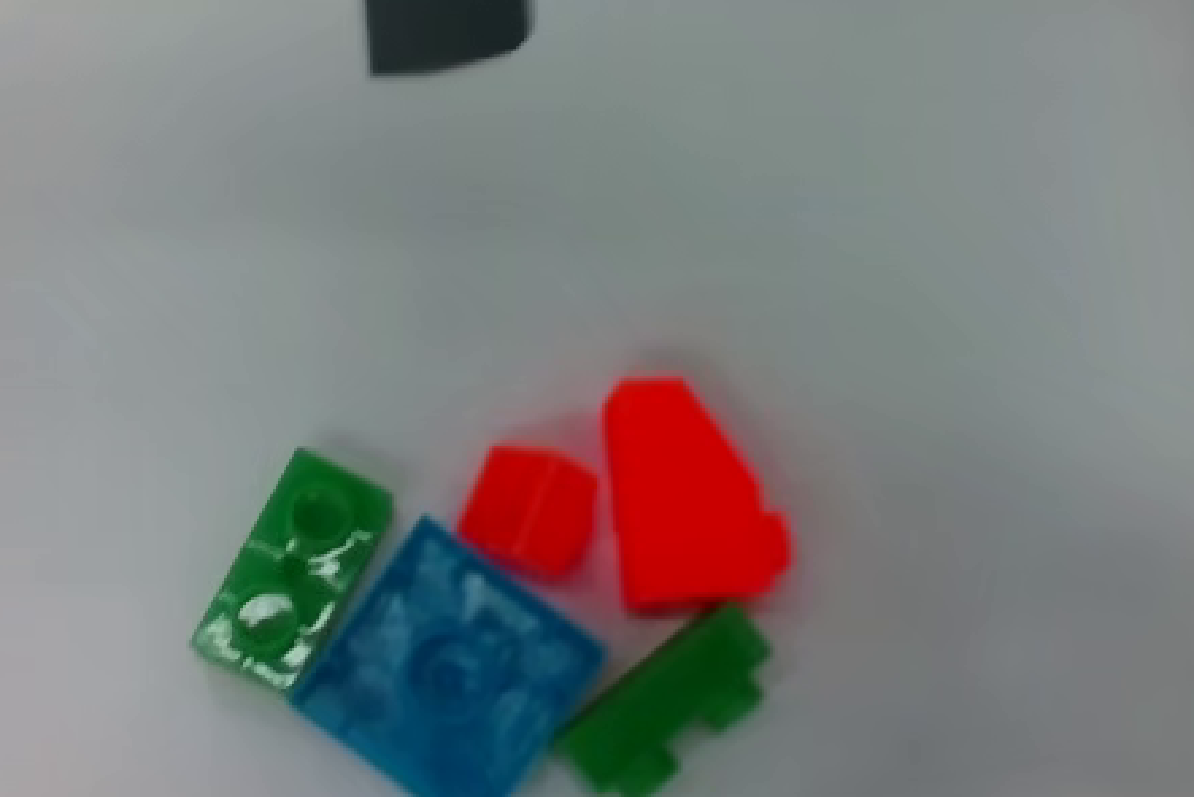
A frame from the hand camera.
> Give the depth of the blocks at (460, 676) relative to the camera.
228 mm
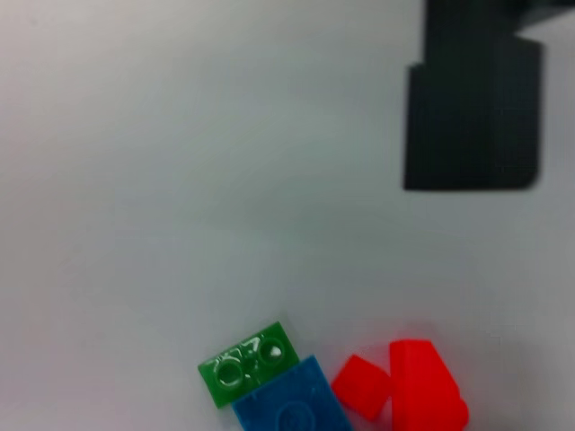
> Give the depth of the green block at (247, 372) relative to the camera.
187 mm
